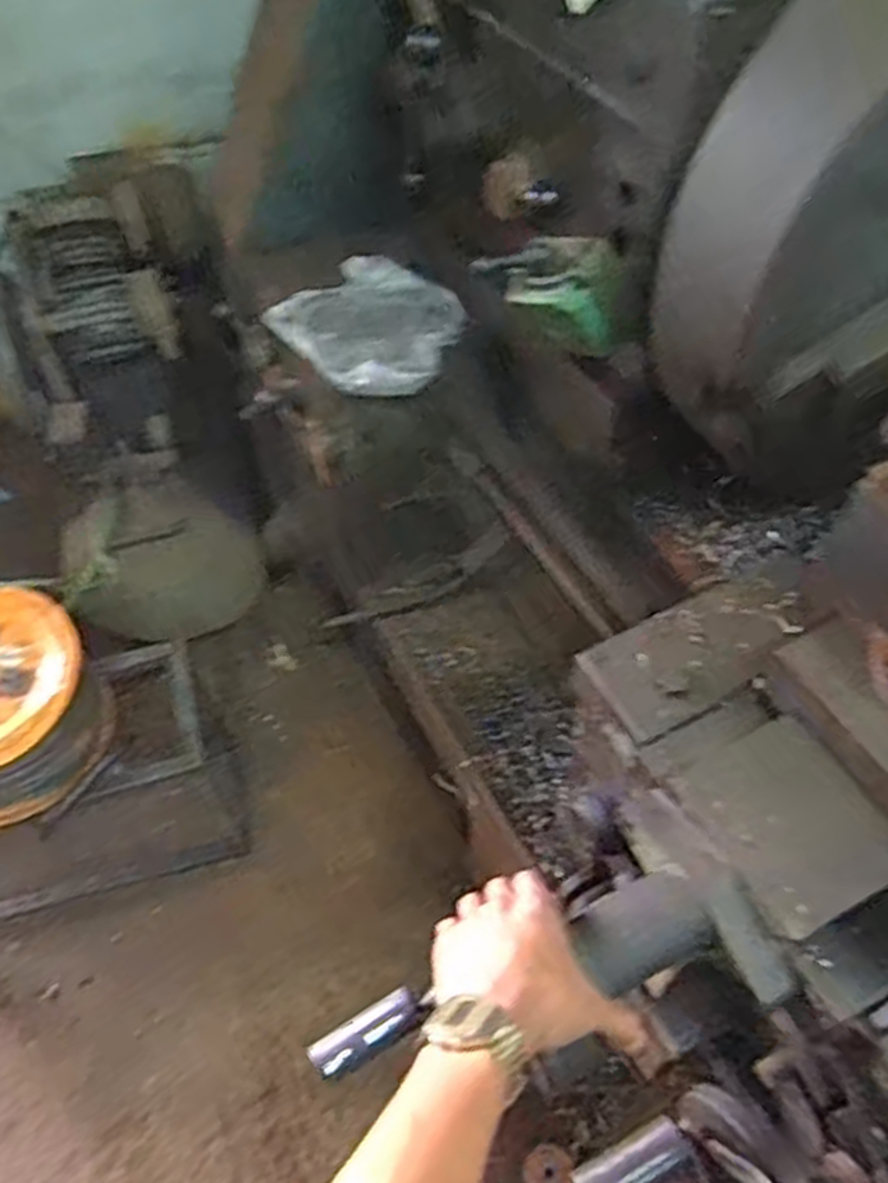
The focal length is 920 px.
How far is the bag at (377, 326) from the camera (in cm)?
113.8
